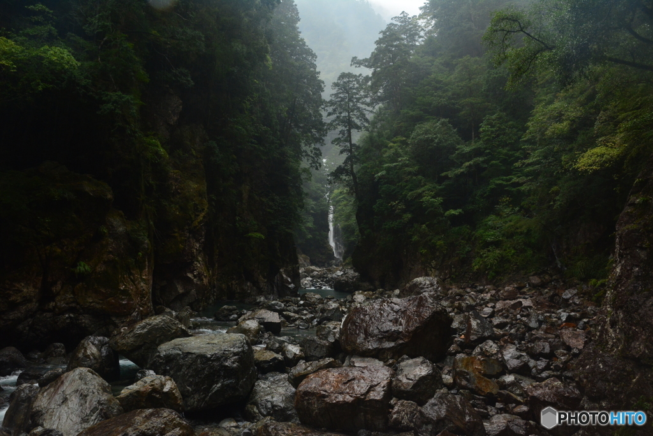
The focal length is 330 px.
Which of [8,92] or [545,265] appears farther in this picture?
[545,265]

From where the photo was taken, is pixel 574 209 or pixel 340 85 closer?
pixel 574 209

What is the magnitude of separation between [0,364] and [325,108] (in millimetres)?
25512

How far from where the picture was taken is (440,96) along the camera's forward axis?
22.4 m

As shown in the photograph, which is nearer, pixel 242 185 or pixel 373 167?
pixel 242 185

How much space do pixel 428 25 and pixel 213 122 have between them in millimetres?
24631

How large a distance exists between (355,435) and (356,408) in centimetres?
30

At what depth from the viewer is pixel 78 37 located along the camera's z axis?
394 inches

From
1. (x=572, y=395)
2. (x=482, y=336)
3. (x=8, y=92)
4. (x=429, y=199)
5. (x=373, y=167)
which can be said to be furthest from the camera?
(x=373, y=167)

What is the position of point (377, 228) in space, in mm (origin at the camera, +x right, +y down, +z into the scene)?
(3522, 753, 23219)

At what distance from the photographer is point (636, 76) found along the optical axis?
24.3 feet

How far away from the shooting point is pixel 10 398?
14.8 ft

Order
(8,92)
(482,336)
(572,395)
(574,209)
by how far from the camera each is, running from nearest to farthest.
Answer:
(572,395)
(482,336)
(8,92)
(574,209)

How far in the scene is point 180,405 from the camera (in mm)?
4566

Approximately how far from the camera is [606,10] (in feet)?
22.5

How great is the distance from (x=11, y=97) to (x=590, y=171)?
14.2 meters

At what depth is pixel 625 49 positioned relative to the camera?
23.5 ft

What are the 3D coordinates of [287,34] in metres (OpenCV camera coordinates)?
(-3.14, -14.96, 27.23)

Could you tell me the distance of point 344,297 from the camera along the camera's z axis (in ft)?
67.8

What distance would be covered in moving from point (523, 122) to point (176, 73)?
17.7 meters

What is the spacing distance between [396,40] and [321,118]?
28.6 ft

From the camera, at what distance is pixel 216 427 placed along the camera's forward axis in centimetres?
448

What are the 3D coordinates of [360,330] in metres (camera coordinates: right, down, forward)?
(0.64, 2.11, 6.25)
